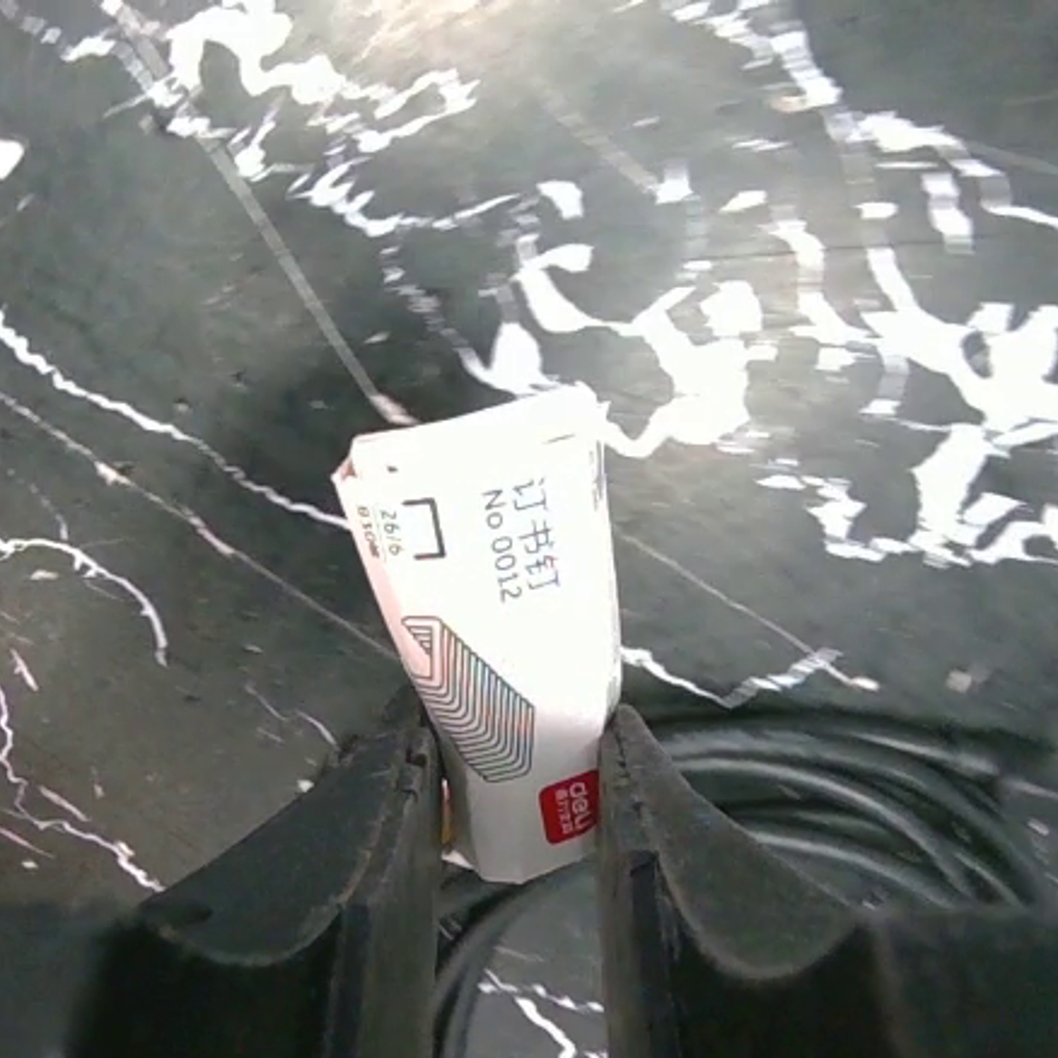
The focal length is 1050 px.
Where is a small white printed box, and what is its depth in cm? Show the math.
Location: (498, 617)
Endpoints: (459, 417), (567, 865)
Apparent span = √((567 − 459)² + (865 − 417)²) = 461 px
Real span ≈ 5.7 cm
Depth = focal length × real span ÷ apparent span = 1050 × 5.7 ÷ 461 = 13.0 cm
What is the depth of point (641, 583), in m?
0.17
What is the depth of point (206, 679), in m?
0.17
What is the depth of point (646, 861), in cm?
8.7
